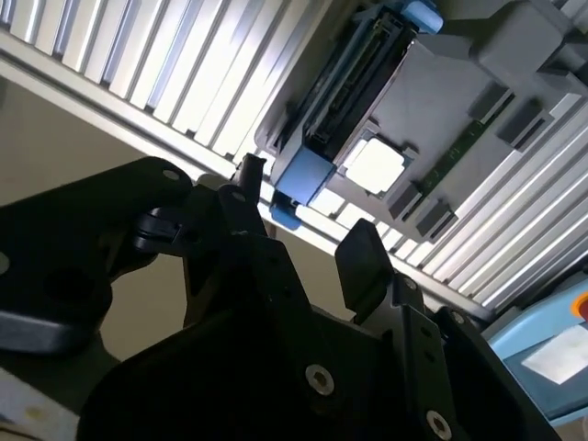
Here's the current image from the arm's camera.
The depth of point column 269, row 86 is 0.306 m.
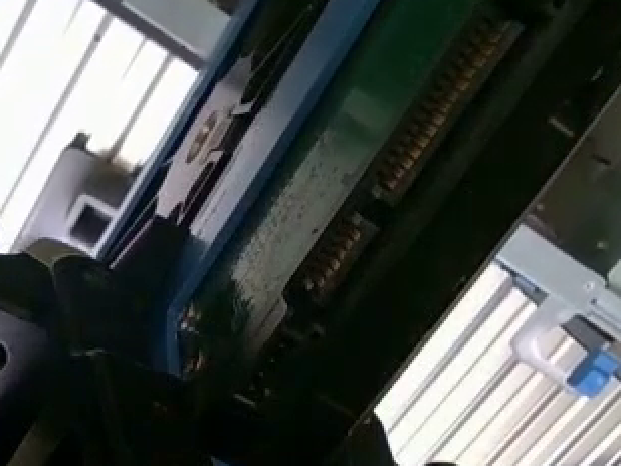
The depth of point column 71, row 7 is 0.430 m.
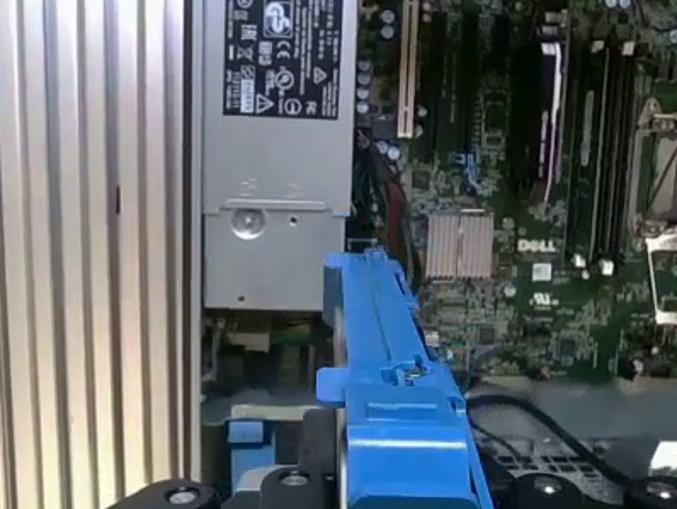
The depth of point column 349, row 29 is 0.293 m.
